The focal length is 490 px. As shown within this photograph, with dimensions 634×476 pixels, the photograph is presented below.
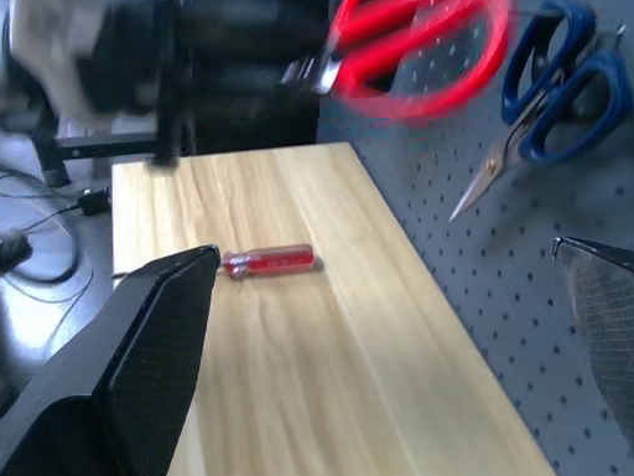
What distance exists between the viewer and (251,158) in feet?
1.959

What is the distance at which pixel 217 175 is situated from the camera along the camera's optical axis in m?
0.563

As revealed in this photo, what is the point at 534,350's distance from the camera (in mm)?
347

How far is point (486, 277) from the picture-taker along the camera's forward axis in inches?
15.29

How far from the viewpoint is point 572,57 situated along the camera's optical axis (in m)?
0.232

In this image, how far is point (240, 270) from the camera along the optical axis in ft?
1.473

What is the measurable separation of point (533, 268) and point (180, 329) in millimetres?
302

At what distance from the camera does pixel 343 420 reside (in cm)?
36.3

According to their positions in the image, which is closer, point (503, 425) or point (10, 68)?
point (10, 68)

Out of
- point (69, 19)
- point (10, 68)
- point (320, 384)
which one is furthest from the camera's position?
point (320, 384)

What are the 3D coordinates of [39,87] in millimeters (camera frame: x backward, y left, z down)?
(-213, 119, -65)

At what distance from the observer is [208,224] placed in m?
0.500

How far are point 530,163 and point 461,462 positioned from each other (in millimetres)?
214

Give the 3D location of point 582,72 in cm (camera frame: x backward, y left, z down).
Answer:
(-21.9, -12.5, -7.8)

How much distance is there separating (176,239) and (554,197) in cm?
33.9

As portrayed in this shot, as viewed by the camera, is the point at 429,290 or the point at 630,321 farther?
the point at 429,290

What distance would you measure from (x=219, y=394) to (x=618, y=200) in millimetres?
295

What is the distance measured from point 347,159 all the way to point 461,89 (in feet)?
1.316

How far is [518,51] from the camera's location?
266 mm

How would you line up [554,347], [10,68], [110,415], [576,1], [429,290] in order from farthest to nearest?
[429,290] > [554,347] > [576,1] > [10,68] > [110,415]

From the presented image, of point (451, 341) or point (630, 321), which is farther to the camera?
point (451, 341)

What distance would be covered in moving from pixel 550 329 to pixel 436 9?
9.29 inches

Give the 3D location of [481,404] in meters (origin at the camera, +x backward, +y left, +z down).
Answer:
(-0.377, -0.128, 0.130)
